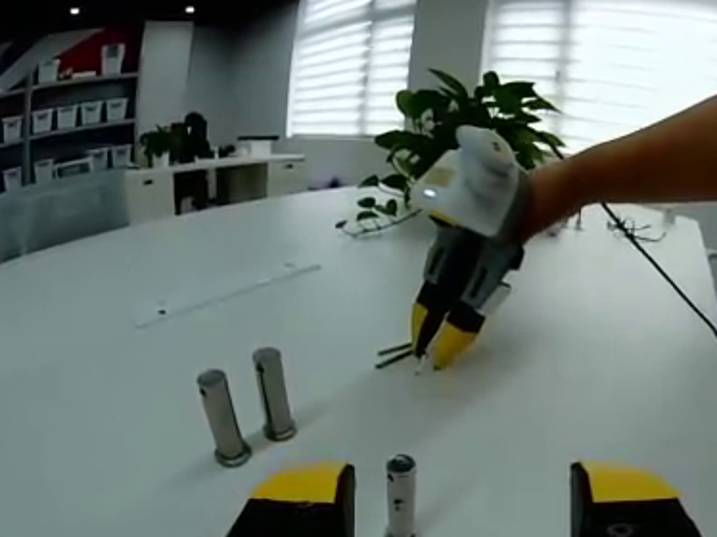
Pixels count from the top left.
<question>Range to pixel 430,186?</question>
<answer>~0.9 feet</answer>
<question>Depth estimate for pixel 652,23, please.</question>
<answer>~5.0 feet</answer>
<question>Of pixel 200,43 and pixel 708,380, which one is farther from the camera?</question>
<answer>pixel 200,43</answer>
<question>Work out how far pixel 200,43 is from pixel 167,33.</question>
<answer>~1.8 feet</answer>
